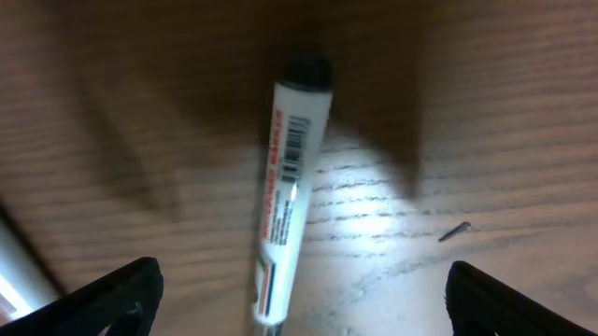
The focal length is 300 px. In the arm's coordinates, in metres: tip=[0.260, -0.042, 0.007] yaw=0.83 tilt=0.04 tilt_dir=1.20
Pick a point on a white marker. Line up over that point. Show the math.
White marker: pixel (291, 187)
Spot straight below the gripper: (298, 256)
Gap right in the picture ≈ -0.002 m
Gap up in the picture ≈ 0.028 m
Picture right, in the arm's axes = (cos(yaw), sin(yaw)) = (cos(0.83), sin(0.83)) = (0.675, 0.738)
Picture up, in the arm's axes = (-sin(yaw), cos(yaw)) = (-0.738, 0.675)
Move = gap right * picture right + gap up * picture up = -0.002 * (0.675, 0.738) + 0.028 * (-0.738, 0.675) = (-0.022, 0.017) m
Target = tip + move = (0.260, -0.042) + (-0.022, 0.017) = (0.238, -0.025) m
Distance to move = sqrt((-0.022)^2 + 0.017^2) = 0.028 m
Already lined up (within 0.02 m)? 0.028 >= 0.02, so no
